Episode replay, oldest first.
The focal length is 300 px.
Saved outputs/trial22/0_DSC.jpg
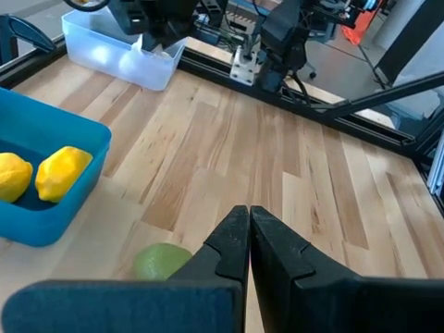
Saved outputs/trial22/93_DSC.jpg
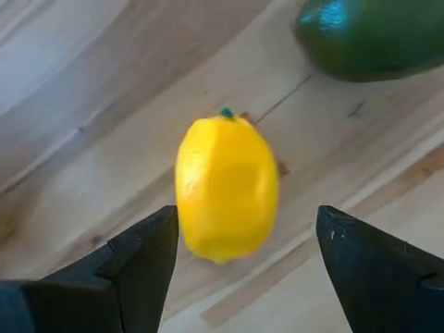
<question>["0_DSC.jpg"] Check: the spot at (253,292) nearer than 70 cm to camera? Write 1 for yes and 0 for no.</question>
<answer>1</answer>
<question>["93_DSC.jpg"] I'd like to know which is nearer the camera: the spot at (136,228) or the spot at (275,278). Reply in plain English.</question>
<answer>It's the spot at (136,228).</answer>
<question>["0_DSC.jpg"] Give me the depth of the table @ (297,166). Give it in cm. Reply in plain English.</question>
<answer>The depth is 49.7 cm.</answer>
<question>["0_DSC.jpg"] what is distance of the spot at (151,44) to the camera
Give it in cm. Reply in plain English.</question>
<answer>Looks like 46.0 cm.</answer>
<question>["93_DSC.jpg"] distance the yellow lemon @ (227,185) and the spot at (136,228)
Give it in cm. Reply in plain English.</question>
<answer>They're about 4.6 cm apart.</answer>
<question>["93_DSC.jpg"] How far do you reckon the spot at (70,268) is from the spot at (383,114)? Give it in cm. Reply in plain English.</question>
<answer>About 17.2 cm.</answer>
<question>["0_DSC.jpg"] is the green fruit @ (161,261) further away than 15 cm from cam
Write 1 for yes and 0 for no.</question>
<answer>1</answer>
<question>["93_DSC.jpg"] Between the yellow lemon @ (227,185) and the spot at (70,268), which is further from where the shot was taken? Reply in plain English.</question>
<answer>It's the yellow lemon @ (227,185).</answer>
